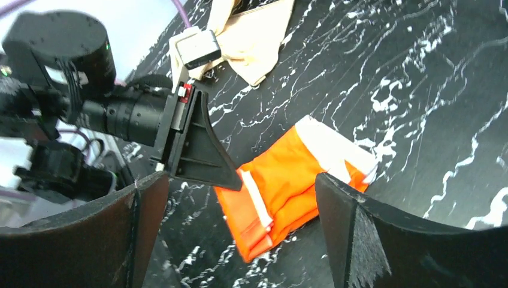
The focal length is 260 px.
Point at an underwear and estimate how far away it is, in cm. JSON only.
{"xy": [267, 210], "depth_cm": 27.2}
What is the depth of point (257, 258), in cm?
28.7
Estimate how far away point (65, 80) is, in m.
0.22
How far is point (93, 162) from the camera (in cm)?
53.5
